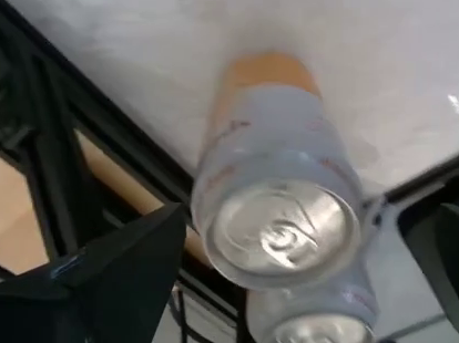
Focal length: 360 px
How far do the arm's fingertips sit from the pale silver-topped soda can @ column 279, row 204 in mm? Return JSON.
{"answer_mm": 13}
